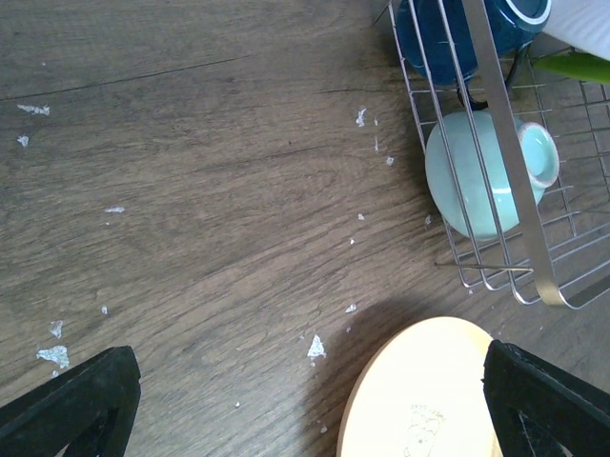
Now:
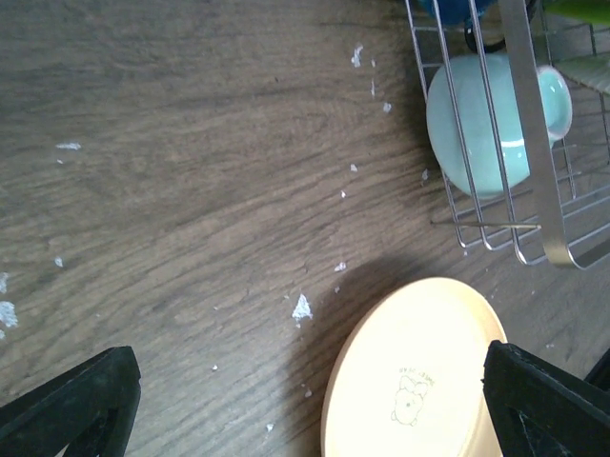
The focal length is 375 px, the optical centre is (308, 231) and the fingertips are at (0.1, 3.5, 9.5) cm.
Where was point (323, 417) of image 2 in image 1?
[337, 452]
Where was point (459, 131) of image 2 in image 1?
[455, 181]
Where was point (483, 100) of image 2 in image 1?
[474, 152]
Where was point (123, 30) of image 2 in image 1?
[161, 111]
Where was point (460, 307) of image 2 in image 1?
[467, 345]
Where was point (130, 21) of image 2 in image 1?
[166, 103]
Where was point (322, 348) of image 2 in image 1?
[336, 386]
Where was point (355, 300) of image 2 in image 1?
[365, 339]
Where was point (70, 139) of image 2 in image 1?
[115, 204]
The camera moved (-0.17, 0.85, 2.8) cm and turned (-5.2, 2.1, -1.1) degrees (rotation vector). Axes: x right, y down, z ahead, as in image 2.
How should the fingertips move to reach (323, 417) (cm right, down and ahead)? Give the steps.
Same point in image 1: (337, 452)
Lens distortion: small
Without the rotation = (337, 452) rotated by (5.2, -2.1, 1.1) degrees = (318, 408)
Shift in y = 408 − 417 = -9 px, too small to triangulate
Depth ≈ 23.5 cm
Right of the camera = (x − centre x) × depth / focal length = (323 − 308) × 23.5 / 375 = 0.9 cm
Down from the camera = (y − centre y) × depth / focal length = (417 − 231) × 23.5 / 375 = 11.7 cm
Offset = (right, down, depth) − fingertips = (0.9, 11.7, 23.5) − (0.1, 3.5, 9.5) = (0.8, 8.2, 14.0) cm
If I closed now, would that point be between the fingertips? no
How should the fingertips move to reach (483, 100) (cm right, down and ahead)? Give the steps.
Same point in image 1: (474, 152)
Lens distortion: small, but the shift is too small to rely on once the turn is undone
Depth ≈ 25.8 cm
Right of the camera ≈ 12.2 cm
Down from the camera ≈ -9.2 cm
Offset = (right, down, depth) − fingertips = (12.2, -9.2, 25.8) − (0.1, 3.5, 9.5) = (12.1, -12.7, 16.3) cm
If I closed now, would that point be between the fingertips? no
